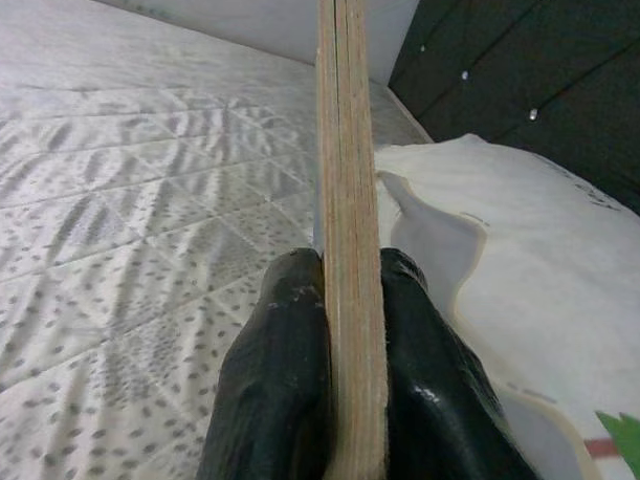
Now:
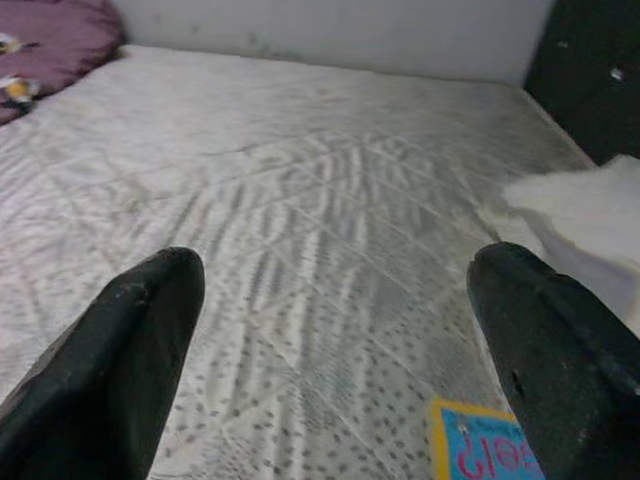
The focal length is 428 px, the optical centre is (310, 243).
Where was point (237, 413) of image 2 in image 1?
[1, 387]
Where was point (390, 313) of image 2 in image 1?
[234, 272]
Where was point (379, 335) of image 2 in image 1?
[218, 294]
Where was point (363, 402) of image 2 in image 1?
[189, 367]
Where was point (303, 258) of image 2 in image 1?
[135, 207]
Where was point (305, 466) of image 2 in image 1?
[94, 451]
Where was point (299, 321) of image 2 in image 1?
[117, 275]
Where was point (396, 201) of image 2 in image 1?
[256, 164]
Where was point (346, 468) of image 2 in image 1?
[153, 449]
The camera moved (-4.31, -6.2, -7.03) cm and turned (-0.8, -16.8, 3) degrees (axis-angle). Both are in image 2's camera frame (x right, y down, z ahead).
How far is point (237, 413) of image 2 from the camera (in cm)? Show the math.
Same point in image 1: (1, 387)
Lens distortion: small
Corrected for the turn = (1, 387) rotated by (0.8, 16.8, -3) degrees = (169, 371)
Shift in x = 169 - 237 = -68 px
Pixels from centre = 169 - 310 = -141 px
Depth = (focal length × move right - pixels from centre × move ahead) / shift = (428 × (-4.31) - (-141) × (-7.03)) / (-68) = (-1844.68 - 991.23) / (-68) = -2835.91 / (-68) = 41.7 cm
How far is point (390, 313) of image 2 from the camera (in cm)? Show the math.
Same point in image 1: (234, 272)
Lens distortion: small
Corrected for the turn = (234, 272) rotated by (0.8, 16.8, -3) degrees = (362, 266)
Shift in y = 266 - 313 = -47 px
Pixels from centre = 266 - 243 = 23 px
Depth = (focal length × move down - pixels from centre × move ahead) / shift = (428 × (-6.2) - 23 × (-7.03)) / (-47) = (-2653.6 - (-161.69)) / (-47) = -2491.91 / (-47) = 53.0 cm
